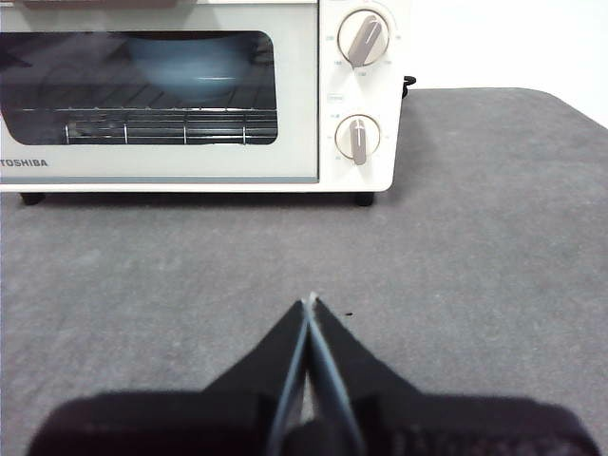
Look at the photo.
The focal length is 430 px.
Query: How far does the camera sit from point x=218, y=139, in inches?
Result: 14.0 in
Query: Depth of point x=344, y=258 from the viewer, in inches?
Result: 13.4 in
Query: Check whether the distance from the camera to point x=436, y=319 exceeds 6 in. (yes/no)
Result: Yes
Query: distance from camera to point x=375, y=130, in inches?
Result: 13.5 in
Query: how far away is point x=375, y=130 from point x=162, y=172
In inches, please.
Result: 7.3 in
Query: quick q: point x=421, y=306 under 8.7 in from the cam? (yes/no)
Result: No
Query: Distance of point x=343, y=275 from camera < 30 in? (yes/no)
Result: Yes
